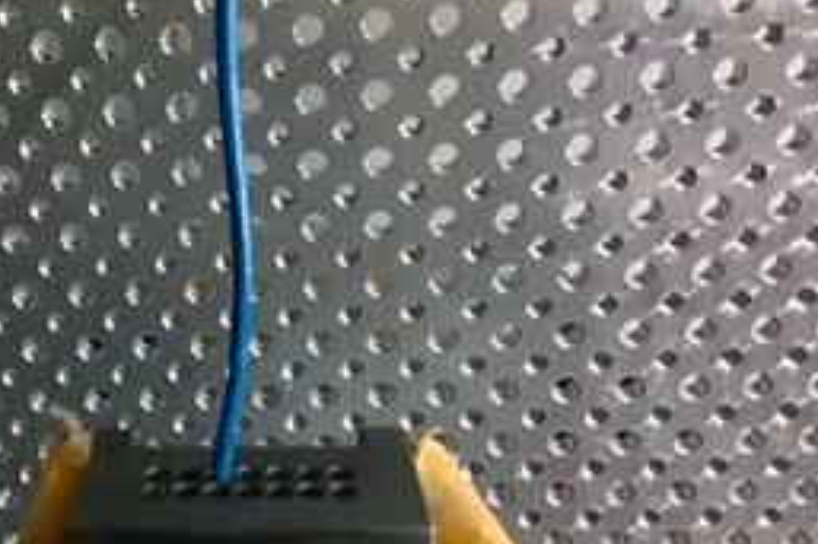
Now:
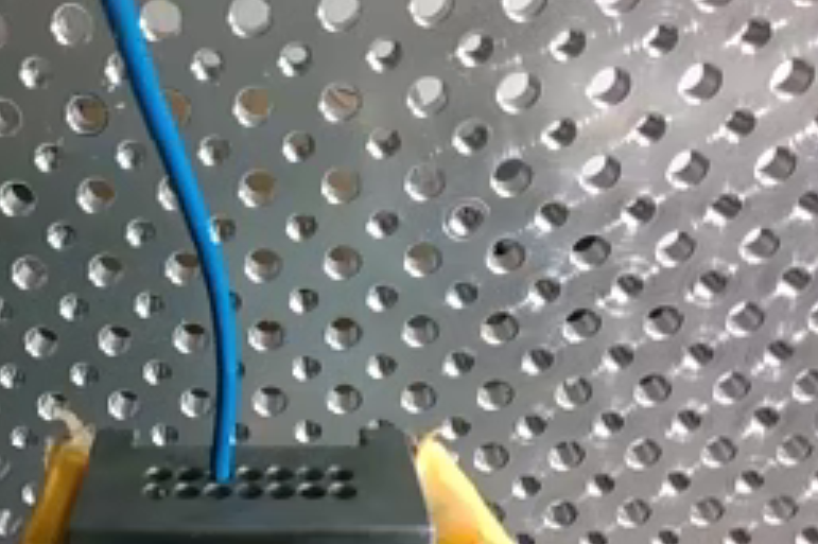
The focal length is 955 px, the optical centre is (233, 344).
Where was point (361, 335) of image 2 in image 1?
hidden
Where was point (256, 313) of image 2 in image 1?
hidden
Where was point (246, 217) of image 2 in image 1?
hidden
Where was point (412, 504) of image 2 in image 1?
on the gripper
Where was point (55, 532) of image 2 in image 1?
on the gripper
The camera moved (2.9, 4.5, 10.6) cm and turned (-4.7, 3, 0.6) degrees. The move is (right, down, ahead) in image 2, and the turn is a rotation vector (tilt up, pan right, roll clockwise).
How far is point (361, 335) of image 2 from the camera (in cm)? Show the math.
In image 1: hidden, so can't triangulate
Depth ≈ 25.1 cm
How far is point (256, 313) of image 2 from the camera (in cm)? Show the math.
In image 1: hidden, so can't triangulate
Depth ≈ 24.9 cm
